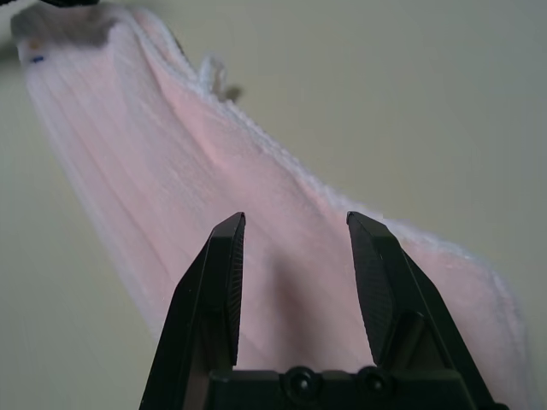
Tell me the distance between the camera and the surface at 273,249. Answer in a sentence.
From the viewpoint of this photo, the surface at 273,249 is 19.4 cm away.
How far back from the lens is the surface at 482,396? Answer in a sentence.
The surface at 482,396 lies at roughly 6.2 cm from the camera.
Which is the closer of the two, the surface at 476,377 or the surface at 426,210? Answer in a sentence.
Weighing the surface at 476,377 against the surface at 426,210 for camera distance, the nearer is the surface at 476,377.
How far is the surface at 97,381 from me, looking through this camera? Answer in a sentence.
The camera is separated from the surface at 97,381 by 17.5 cm.
Of the surface at 148,127 and the surface at 85,47, which one is farther from the camera? Answer in a sentence.
Depth comparison of the surface at 85,47 and the surface at 148,127: the farther is the surface at 85,47.
